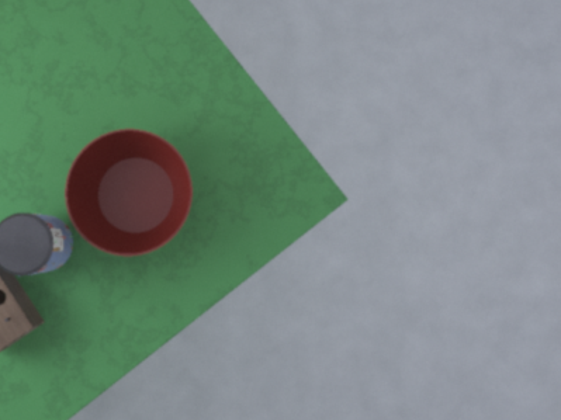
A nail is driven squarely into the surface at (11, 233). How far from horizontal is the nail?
90 degrees
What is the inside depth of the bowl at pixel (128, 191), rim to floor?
6.5 cm
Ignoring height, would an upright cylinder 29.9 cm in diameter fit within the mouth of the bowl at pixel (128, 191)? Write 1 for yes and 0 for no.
0
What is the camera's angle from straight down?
5 degrees
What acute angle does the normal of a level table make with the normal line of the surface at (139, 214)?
0 degrees
